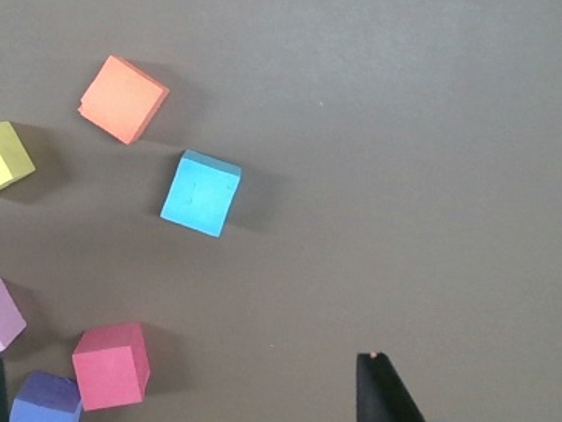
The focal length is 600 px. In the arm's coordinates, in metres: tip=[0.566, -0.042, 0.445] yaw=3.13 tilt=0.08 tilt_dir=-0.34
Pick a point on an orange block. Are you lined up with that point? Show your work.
Orange block: pixel (123, 97)
Where the gripper would land: (239, 165)
Offset right in the image ≈ -0.105 m
Offset up in the image ≈ 0.069 m
Image right, in the arm's axes = (cos(yaw), sin(yaw)) = (cos(3.13), sin(3.13)) = (-1.000, 0.012)
Image up, in the arm's axes = (-sin(yaw), cos(yaw)) = (-0.012, -1.000)
Move = offset right · image right + offset up · image up = -0.105 · (-1.000, 0.012) + 0.069 · (-0.012, -1.000) = (0.104, -0.070) m
Target = tip + move = (0.566, -0.042) + (0.104, -0.070) = (0.670, -0.112) m
Length of the move = √(0.104² + (-0.070)²) = 0.125 m
Lined up (within 0.02 m)? 0.125 ≥ 0.02, so no
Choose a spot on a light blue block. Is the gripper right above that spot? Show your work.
Light blue block: pixel (204, 188)
Where the gripper would land: (239, 165)
Offset right in the image ≈ -0.032 m
Offset up in the image ≈ -0.016 m
Image right, in the arm's axes = (cos(yaw), sin(yaw)) = (cos(3.13), sin(3.13)) = (-1.000, 0.012)
Image up, in the arm's axes = (-sin(yaw), cos(yaw)) = (-0.012, -1.000)
Move = offset right · image right + offset up · image up = -0.032 · (-1.000, 0.012) + (-0.016) · (-0.012, -1.000) = (0.032, 0.016) m
Target = tip + move = (0.566, -0.042) + (0.032, 0.016) = (0.598, -0.026) m
Length of the move = √(0.032² + 0.016²) = 0.036 m
Lined up (within 0.02 m)? 0.036 ≥ 0.02, so no
